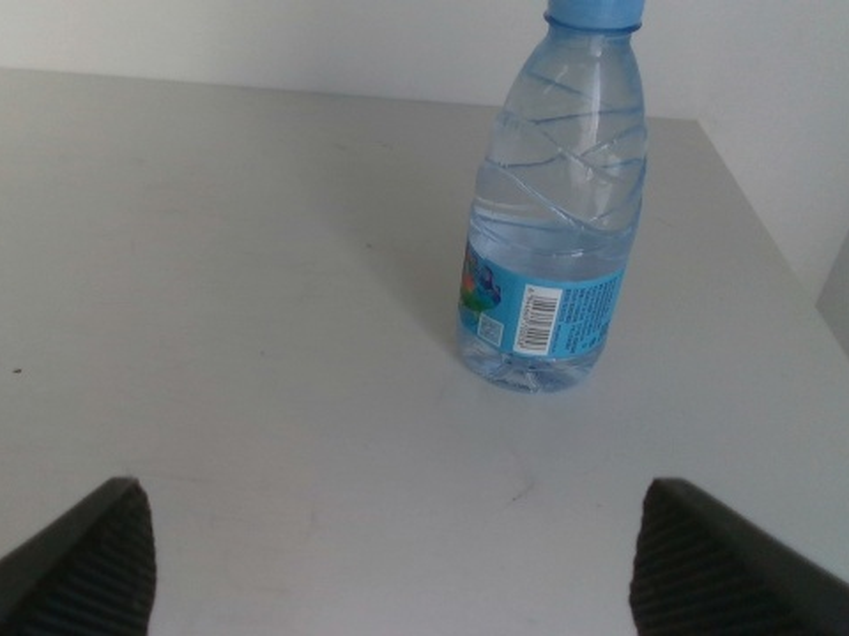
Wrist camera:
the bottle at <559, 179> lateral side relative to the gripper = right
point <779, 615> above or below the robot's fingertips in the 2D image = below
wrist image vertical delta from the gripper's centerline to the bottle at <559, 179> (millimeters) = up: 22
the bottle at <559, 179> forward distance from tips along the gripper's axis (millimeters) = 181
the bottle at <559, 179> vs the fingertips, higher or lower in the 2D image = higher
